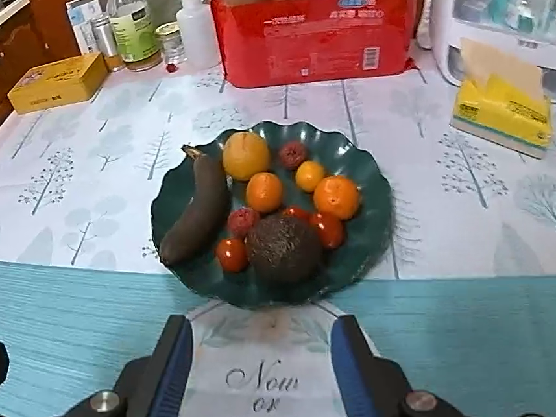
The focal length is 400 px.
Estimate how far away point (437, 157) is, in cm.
44.2
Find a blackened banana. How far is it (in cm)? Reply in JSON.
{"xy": [198, 207], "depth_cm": 38.3}
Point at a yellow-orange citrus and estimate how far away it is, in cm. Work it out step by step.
Pixel: (245, 155)
Opposite edges: (223, 166), (266, 144)
Span in the image = √((266 - 223)² + (166 - 144)²) = 48 px
Real span ≈ 5.2 cm
Depth = focal length · real span / span in the image = 400 · 5.2 / 48 = 43.3 cm
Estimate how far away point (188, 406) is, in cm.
29.5
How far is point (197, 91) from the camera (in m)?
0.590
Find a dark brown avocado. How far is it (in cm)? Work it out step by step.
Pixel: (284, 248)
Opposite edges: (270, 214), (297, 284)
Span in the image = √((297 - 270)² + (284 - 214)²) = 75 px
Real span ≈ 6.2 cm
Depth = focal length · real span / span in the image = 400 · 6.2 / 75 = 33.1 cm
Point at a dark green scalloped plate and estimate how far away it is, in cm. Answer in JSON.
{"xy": [370, 230], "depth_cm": 36.2}
